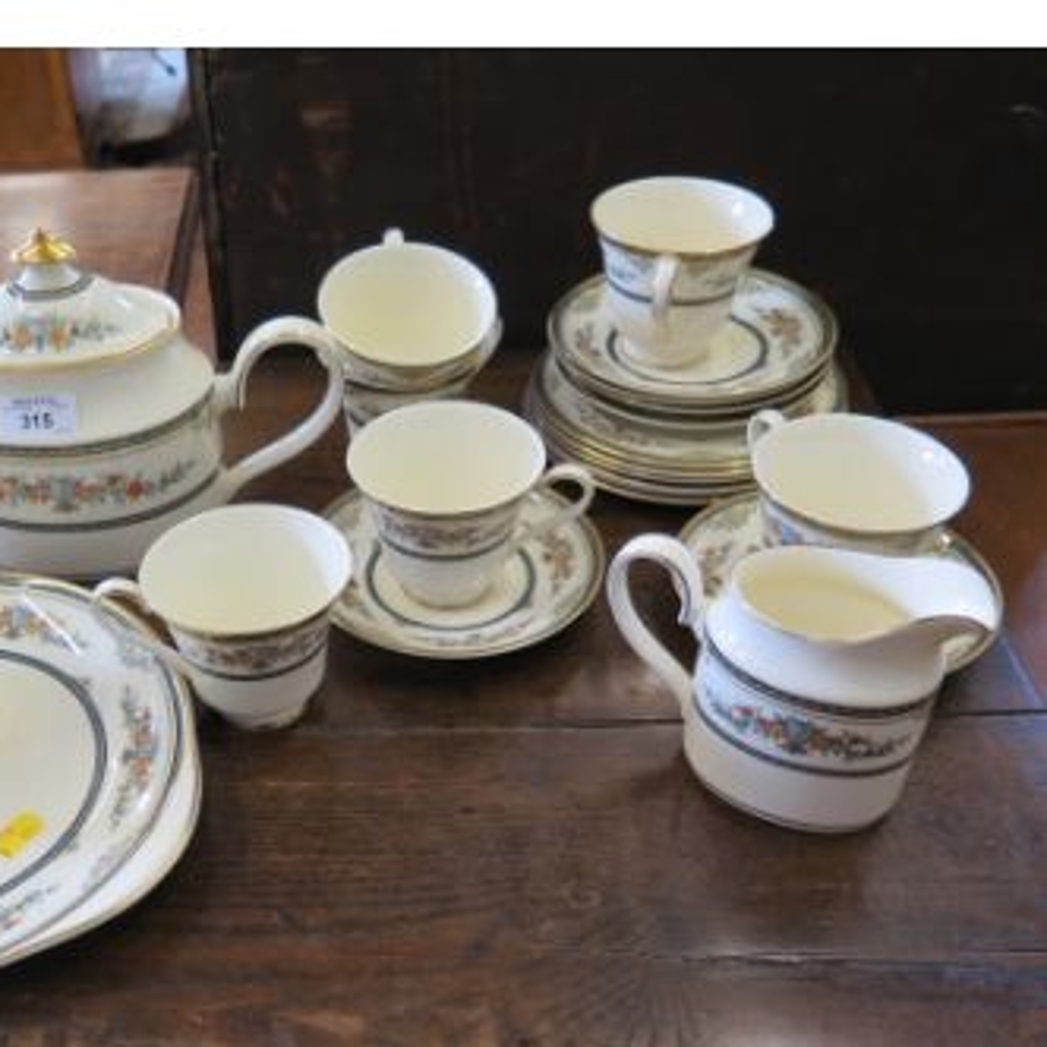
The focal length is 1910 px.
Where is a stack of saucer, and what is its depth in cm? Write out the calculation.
Location: (685, 398)
Edge pixels: (537, 424), (834, 351)
Apparent span = √((834 − 537)² + (424 − 351)²) = 306 px
Actual span ≈ 15.4 cm
Depth = focal length × actual span / apparent span = 1910 × 15.4 / 306 = 96.1 cm
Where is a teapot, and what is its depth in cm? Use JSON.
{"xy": [67, 414], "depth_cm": 86.2}
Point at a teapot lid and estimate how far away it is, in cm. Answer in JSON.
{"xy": [55, 316], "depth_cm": 86.3}
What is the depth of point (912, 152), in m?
1.06
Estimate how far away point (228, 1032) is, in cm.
71.9
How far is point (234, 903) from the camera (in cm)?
76.2
